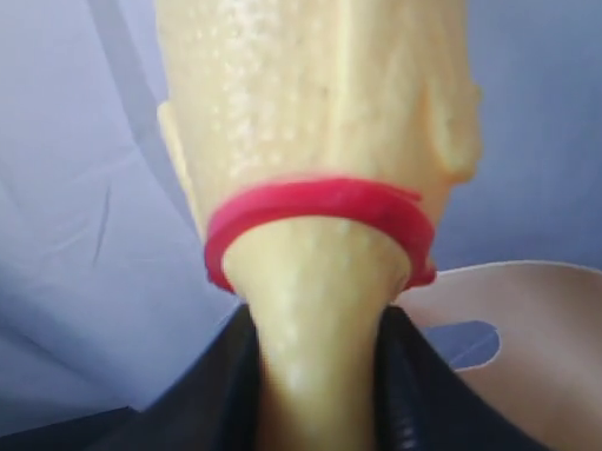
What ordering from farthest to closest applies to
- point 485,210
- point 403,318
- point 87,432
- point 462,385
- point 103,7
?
point 87,432 > point 485,210 > point 103,7 > point 403,318 > point 462,385

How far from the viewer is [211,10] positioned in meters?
0.096

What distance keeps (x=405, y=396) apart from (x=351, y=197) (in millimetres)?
31

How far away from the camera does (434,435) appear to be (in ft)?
0.242

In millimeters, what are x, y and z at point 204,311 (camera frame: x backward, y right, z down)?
(-456, -75, 66)

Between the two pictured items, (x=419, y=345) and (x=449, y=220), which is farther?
(x=449, y=220)

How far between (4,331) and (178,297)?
18.9cm

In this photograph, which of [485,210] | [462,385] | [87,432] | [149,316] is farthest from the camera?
[87,432]

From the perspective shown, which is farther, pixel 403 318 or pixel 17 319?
pixel 17 319

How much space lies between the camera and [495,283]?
0.247 meters

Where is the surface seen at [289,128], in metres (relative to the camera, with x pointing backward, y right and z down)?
(-0.093, -0.002, -0.016)

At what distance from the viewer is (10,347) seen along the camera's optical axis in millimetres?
562

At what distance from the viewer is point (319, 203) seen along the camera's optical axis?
0.093 m

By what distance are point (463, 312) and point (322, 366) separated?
6.89 inches

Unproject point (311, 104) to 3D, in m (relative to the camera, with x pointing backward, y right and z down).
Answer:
(-0.093, 0.002, -0.020)

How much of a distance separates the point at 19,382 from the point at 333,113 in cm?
62.0

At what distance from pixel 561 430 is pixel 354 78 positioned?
8.81 inches

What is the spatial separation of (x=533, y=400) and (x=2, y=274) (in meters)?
0.383

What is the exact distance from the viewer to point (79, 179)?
1.276ft

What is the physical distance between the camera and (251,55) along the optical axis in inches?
3.70

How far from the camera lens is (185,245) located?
0.420 meters

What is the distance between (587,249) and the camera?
43.1 centimetres

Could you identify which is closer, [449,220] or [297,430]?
[297,430]
